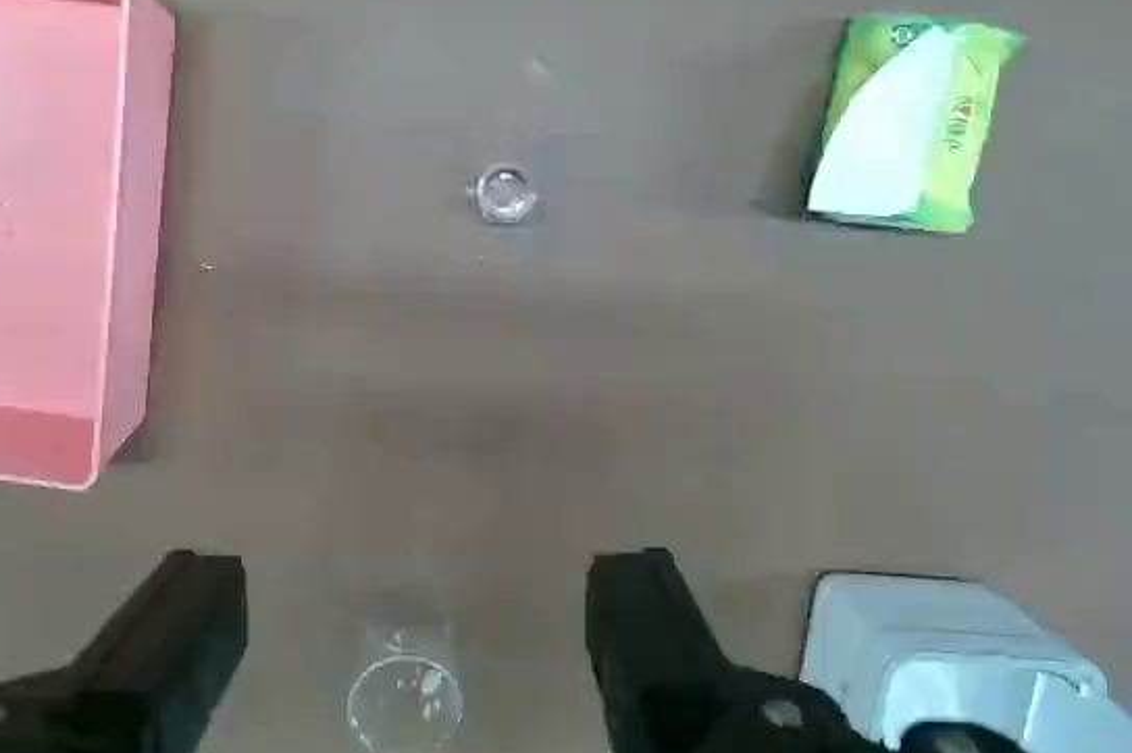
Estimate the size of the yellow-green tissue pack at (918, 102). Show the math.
True size ≈ 12.9 cm
Edges: (892, 225), (937, 20)
Apparent size = √((937 − 892)² + (225 − 20)²) = 210 px
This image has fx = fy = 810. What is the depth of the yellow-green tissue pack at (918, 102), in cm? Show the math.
Depth = focal length × true size / apparent size = 810 × 12.9 / 210 = 49.8 cm
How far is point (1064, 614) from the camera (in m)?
0.635
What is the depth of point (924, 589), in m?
0.608
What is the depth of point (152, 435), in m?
0.605
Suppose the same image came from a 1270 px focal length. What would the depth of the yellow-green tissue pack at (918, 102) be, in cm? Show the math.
Depth = focal length × true size / apparent size = 1270 × 12.9 / 210 = 78.0 cm
